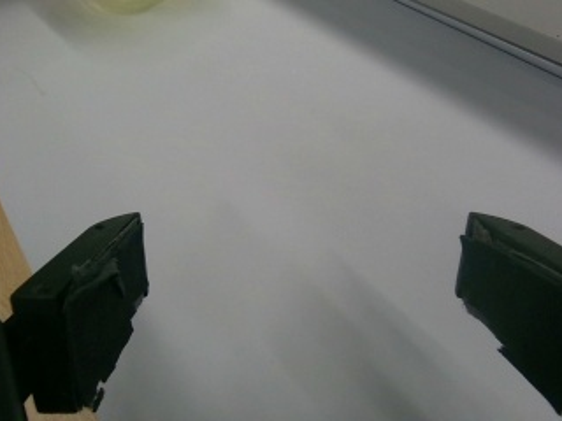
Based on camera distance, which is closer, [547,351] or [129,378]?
[547,351]

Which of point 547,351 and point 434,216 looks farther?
point 434,216

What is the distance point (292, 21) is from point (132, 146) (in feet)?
0.40

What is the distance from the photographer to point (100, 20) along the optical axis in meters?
0.25

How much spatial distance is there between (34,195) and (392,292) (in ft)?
0.55

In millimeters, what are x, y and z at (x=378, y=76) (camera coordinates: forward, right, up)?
(199, 50, 70)

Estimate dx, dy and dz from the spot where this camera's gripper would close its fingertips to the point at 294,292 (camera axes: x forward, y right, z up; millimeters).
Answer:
(32, 0, -24)

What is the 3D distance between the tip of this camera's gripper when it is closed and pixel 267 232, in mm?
47

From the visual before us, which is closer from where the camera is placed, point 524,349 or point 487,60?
point 524,349

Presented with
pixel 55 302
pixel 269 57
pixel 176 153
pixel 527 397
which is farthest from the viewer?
pixel 269 57

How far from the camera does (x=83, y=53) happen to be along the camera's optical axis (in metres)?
0.23

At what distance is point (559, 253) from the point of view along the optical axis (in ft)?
0.24

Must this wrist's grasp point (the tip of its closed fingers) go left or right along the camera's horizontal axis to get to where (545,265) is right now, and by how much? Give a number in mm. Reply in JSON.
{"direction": "right", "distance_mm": 44}

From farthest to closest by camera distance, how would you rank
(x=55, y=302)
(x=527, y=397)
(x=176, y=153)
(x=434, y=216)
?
(x=176, y=153), (x=434, y=216), (x=527, y=397), (x=55, y=302)

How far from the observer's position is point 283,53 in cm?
21.6

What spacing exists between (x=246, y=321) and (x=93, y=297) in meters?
0.08

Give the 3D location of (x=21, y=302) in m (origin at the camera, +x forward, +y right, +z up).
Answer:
(0.059, -0.042, -0.015)

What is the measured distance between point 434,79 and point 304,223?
104mm

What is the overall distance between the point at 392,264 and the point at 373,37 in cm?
13.6

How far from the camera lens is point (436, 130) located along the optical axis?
0.18 metres

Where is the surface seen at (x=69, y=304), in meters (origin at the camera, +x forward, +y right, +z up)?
(0.060, -0.034, -0.015)

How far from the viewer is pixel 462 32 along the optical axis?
208 millimetres

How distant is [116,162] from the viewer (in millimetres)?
185

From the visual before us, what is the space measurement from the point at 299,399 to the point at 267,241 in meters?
0.06

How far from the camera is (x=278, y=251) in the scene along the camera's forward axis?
15.3cm

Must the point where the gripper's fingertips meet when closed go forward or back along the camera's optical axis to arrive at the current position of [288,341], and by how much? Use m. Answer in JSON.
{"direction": "forward", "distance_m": 0.023}

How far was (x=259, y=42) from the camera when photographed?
0.22m
